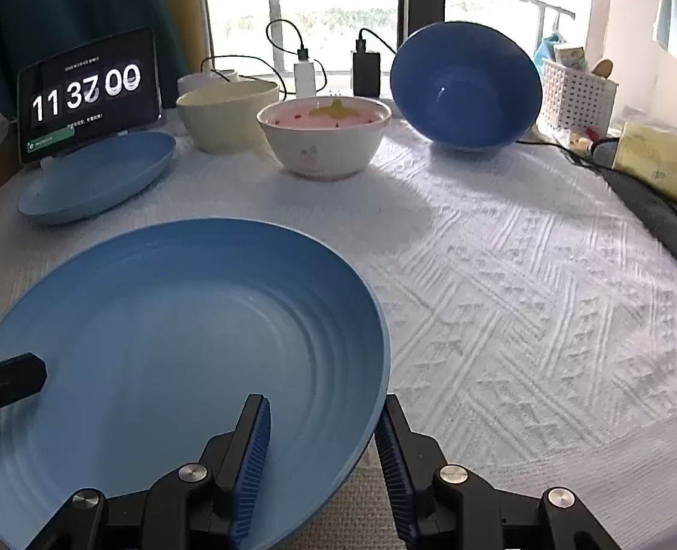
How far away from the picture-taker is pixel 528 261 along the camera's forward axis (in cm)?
23.6

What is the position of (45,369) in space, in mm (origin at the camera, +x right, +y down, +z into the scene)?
(-136, 41, 127)

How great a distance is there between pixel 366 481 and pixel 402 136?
0.381m

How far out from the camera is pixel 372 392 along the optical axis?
115mm

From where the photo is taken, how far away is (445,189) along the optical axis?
1.026 feet

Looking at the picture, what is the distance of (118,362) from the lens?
0.494 feet

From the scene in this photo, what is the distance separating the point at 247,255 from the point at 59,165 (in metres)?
0.362

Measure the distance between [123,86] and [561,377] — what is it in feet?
2.019

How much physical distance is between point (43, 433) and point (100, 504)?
0.322ft

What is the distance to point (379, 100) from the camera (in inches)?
18.37

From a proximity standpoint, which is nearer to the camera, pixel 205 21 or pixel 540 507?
pixel 540 507

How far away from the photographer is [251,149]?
1.263 feet

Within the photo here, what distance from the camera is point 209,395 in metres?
0.141

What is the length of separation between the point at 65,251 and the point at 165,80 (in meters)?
0.368

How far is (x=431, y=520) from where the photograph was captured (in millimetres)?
65

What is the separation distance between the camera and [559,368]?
16.9 cm

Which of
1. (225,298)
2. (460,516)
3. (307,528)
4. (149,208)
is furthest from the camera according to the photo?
(149,208)

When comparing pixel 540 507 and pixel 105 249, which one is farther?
pixel 105 249

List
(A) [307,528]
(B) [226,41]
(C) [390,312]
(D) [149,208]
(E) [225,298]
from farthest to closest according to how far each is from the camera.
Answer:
(B) [226,41], (D) [149,208], (C) [390,312], (E) [225,298], (A) [307,528]

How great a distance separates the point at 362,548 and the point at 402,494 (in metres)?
0.062

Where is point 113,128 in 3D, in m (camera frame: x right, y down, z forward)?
(-0.327, -0.226, 0.440)

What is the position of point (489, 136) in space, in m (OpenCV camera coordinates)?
(0.164, -0.152, 0.357)

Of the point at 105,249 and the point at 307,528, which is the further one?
the point at 105,249
